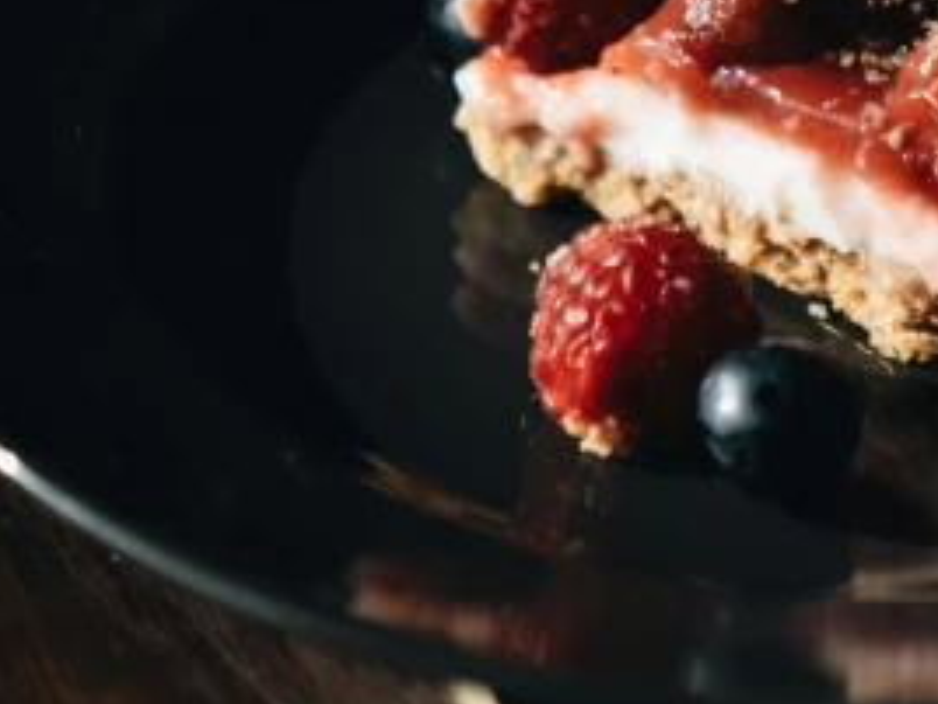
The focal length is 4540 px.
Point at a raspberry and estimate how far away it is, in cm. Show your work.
Location: (635, 330)
Edge pixels: (575, 436), (687, 232)
Span in the image = sqrt((687 - 575)**2 + (436 - 232)**2) = 233 px
Actual span ~ 2.2 cm
Distance from the camera = focal length * actual span / span in the image = 4540 * 2.2 / 233 = 42.9 cm
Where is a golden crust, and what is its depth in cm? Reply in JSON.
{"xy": [750, 246], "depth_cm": 47.8}
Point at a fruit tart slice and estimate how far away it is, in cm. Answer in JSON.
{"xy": [869, 89], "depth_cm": 46.9}
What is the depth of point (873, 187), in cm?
46.1
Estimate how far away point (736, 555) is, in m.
0.425
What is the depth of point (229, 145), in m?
0.486
